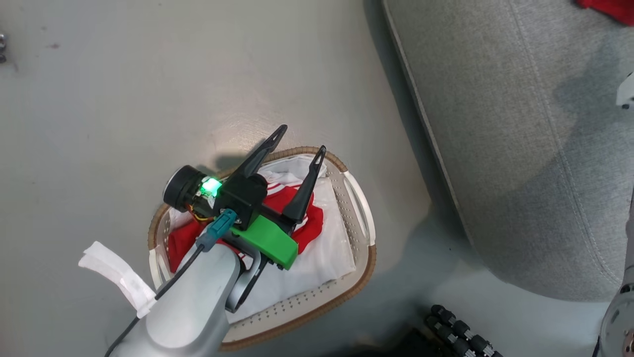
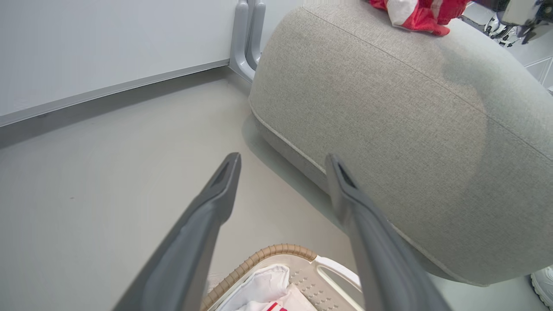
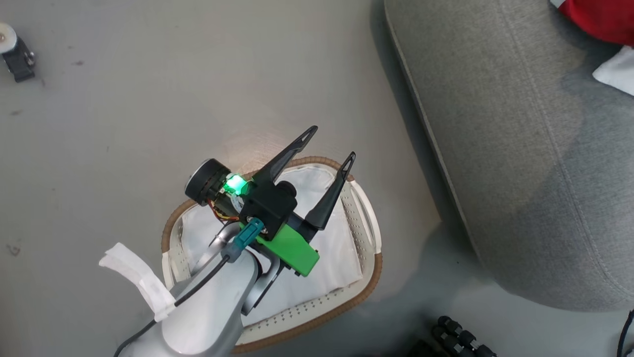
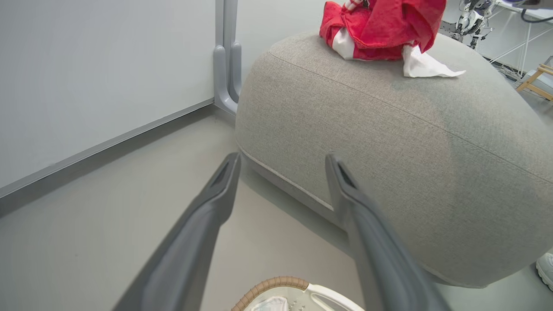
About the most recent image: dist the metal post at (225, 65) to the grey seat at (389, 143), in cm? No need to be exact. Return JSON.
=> {"estimate_cm": 51}
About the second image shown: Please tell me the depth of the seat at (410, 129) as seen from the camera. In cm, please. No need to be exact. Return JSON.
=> {"estimate_cm": 27}
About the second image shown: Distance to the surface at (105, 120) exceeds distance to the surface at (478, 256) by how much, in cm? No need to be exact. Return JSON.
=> {"estimate_cm": 17}
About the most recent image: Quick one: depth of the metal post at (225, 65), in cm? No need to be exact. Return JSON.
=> {"estimate_cm": 62}
